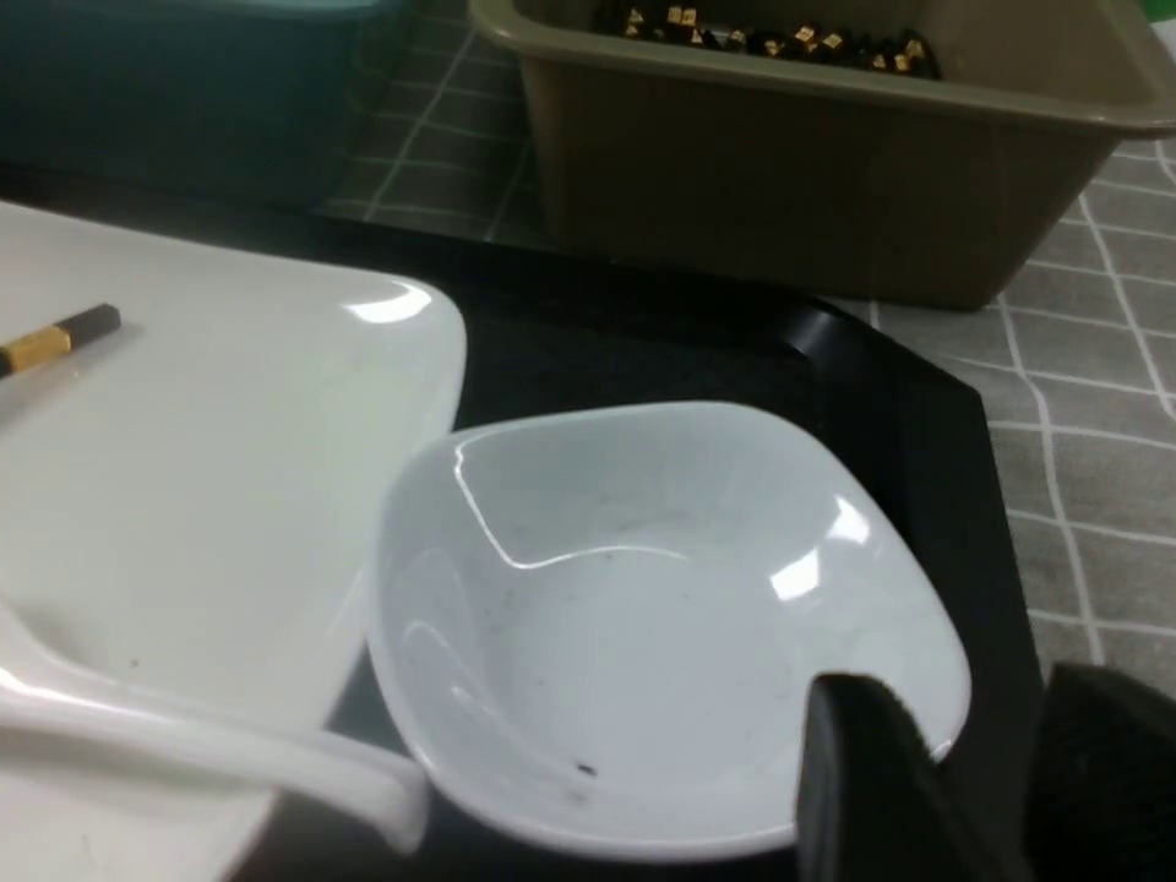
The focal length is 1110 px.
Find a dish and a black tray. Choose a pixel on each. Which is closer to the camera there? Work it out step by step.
Dish: pixel (640, 561), depth: about 29.8 cm
Black tray: pixel (595, 335), depth: about 38.2 cm
Comparison: 29.8 < 38.2
Answer: dish
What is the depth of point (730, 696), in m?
0.268
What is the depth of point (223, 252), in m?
0.373
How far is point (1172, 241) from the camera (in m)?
0.479
